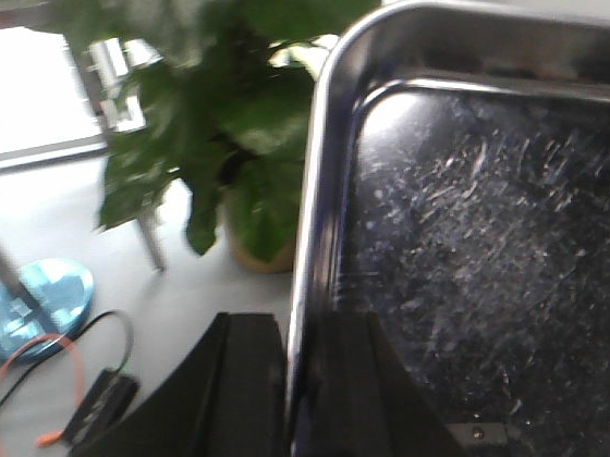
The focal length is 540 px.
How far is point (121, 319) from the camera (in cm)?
128.6
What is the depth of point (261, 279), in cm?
140.5
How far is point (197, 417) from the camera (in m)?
0.081
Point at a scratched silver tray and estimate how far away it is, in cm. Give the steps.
Pixel: (475, 212)
Edges: (468, 3), (468, 421)
Span in the image = 421 - 3 = 418 px
True span ~ 12.5 cm
Distance from the camera = focal length * true span / span in the image = 540 * 12.5 / 418 = 16.1 cm
